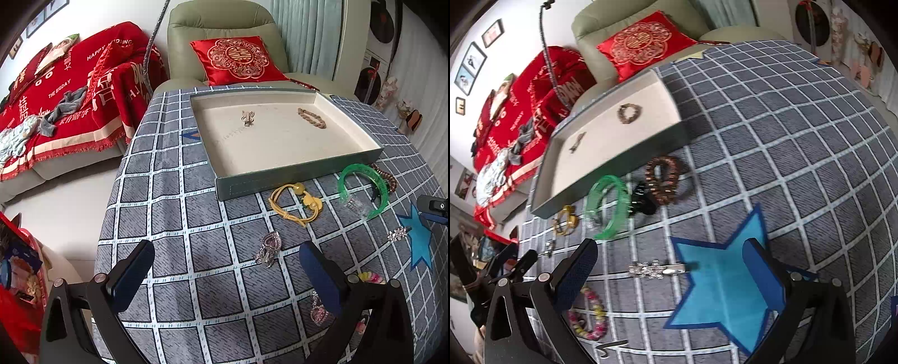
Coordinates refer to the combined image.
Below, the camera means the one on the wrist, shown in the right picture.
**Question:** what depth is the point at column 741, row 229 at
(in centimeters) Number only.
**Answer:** 13.5

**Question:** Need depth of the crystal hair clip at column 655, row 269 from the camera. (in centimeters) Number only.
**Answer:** 14.6

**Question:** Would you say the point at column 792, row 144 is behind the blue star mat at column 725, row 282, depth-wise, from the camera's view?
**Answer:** yep

